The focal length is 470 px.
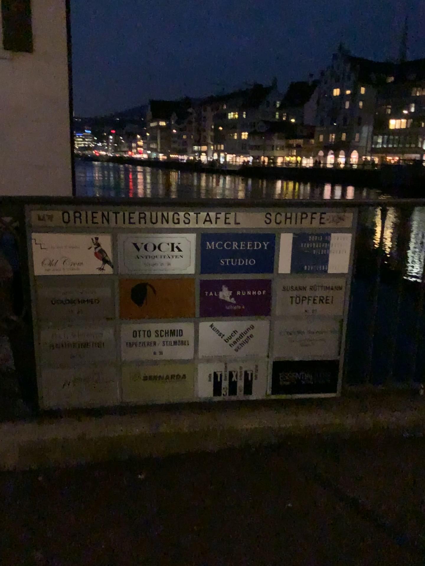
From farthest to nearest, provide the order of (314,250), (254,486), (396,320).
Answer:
(396,320) → (314,250) → (254,486)

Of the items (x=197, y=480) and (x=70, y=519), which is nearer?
(x=70, y=519)

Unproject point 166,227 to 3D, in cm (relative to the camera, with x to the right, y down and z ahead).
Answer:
(-19, -21, 199)

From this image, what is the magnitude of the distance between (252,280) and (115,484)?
3.41 ft

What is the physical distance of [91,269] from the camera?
1992mm

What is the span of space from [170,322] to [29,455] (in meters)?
0.85

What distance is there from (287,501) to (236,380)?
58 cm

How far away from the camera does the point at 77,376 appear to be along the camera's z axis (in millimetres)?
2100

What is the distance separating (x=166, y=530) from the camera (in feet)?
5.60

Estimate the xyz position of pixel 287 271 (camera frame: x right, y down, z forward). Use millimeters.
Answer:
(341, -22, 2098)

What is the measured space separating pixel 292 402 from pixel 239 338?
44 centimetres

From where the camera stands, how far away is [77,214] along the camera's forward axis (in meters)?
1.95

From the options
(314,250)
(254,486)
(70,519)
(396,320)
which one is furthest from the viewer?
(396,320)

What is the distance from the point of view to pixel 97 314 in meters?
2.05

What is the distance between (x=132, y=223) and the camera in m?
1.98

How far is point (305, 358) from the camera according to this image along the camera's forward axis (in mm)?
2229

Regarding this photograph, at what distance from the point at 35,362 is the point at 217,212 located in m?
1.04

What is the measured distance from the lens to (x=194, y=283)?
2.06m

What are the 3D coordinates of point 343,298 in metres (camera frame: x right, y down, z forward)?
(0.61, 0.10, 2.19)

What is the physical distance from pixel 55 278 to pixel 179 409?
82 centimetres

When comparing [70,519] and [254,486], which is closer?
[70,519]

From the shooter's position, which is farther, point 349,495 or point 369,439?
point 369,439

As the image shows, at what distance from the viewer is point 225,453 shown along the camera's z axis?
213 cm
